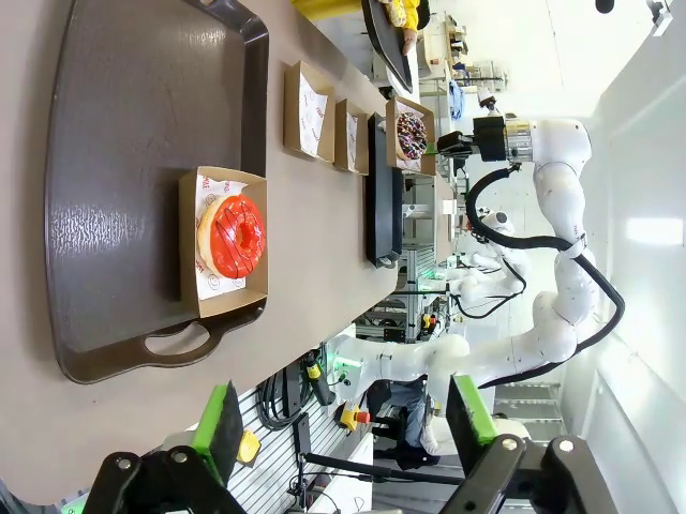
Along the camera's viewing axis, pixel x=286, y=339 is 58 centimeters out.
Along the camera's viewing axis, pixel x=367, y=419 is 117 centimeters out.
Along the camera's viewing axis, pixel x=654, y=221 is 228 centimeters out.
